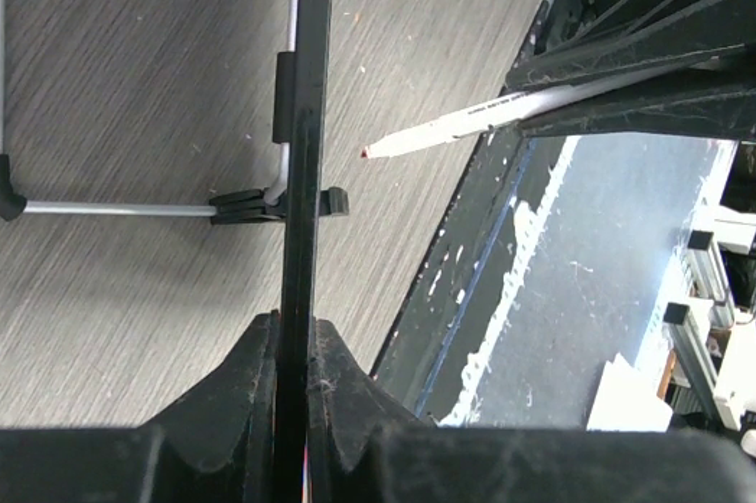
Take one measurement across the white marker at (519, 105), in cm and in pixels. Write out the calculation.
Real span ≈ 9.5 cm
Edge pixels: (363, 154), (634, 70)
Apparent span = sqrt((634 - 363)^2 + (154 - 70)^2) = 284 px
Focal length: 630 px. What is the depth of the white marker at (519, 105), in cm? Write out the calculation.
Distance = focal length * real span / apparent span = 630 * 9.5 / 284 = 21.1 cm
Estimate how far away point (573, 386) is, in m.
0.647
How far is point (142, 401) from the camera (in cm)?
29.7
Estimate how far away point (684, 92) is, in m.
0.193
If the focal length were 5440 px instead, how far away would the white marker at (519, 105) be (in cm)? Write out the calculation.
Distance = focal length * real span / apparent span = 5440 * 9.5 / 284 = 182.0 cm
